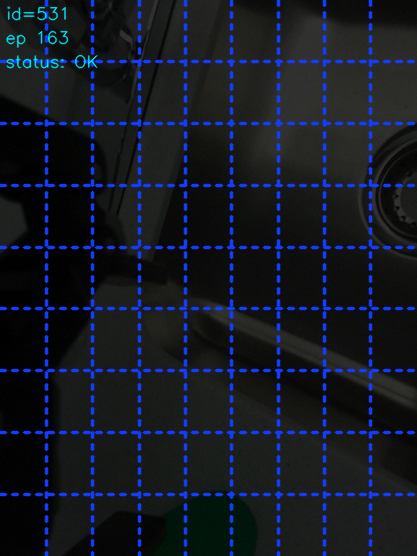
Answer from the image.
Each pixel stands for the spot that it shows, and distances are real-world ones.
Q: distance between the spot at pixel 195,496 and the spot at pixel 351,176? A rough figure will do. About 13in
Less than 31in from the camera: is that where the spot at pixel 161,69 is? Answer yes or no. Yes
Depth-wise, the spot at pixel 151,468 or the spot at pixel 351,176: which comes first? The spot at pixel 151,468
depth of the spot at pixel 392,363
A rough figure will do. About 15in
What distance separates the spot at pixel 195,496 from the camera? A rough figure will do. About 12in
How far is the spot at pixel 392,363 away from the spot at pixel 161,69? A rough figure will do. About 12in
